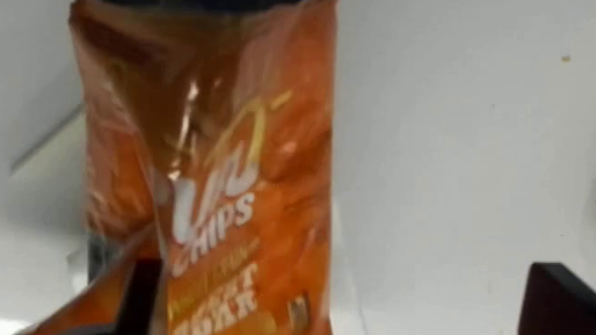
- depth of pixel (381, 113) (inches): 11
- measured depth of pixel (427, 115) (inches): 12
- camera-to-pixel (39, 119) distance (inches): 11
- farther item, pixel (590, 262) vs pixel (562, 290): pixel (590, 262)
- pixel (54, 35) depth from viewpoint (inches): 11
